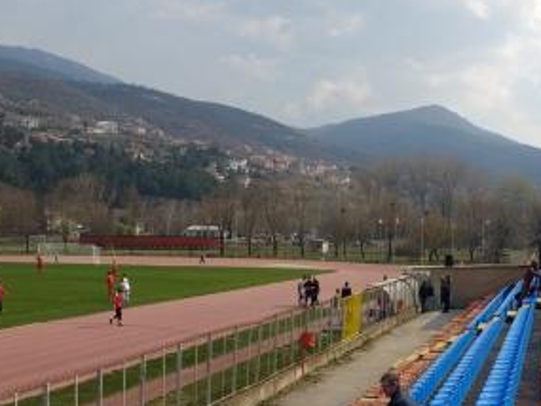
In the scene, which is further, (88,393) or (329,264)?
(329,264)

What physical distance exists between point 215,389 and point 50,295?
26.8m

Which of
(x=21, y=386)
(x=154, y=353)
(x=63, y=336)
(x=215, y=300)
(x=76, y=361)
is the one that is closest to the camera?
(x=154, y=353)

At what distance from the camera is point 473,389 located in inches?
469

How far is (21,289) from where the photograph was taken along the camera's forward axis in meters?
43.5

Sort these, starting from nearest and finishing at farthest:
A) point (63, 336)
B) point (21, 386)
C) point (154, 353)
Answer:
point (154, 353) < point (21, 386) < point (63, 336)

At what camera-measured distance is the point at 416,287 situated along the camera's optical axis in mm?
34862

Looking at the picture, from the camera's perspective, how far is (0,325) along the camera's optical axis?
91.9 feet

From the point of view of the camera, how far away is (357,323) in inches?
970

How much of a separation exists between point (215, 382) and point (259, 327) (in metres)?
1.87

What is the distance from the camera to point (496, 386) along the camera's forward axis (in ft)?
30.1

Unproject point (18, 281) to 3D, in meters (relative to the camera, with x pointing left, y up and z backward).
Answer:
(14.87, -4.79, -49.11)

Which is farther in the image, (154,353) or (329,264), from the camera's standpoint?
(329,264)

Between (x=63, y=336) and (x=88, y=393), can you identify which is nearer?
(x=88, y=393)

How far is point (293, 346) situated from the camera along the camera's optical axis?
18.6 metres

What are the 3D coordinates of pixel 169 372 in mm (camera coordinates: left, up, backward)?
(1713, -2919, -13726)

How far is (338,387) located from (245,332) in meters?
2.71

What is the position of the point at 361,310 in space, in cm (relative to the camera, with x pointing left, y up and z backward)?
(-304, -359, -2634)

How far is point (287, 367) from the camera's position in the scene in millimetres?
17930

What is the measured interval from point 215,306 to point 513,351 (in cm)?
2542

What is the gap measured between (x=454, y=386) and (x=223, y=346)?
6093 mm

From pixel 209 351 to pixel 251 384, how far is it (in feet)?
7.47

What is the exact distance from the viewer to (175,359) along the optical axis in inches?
560
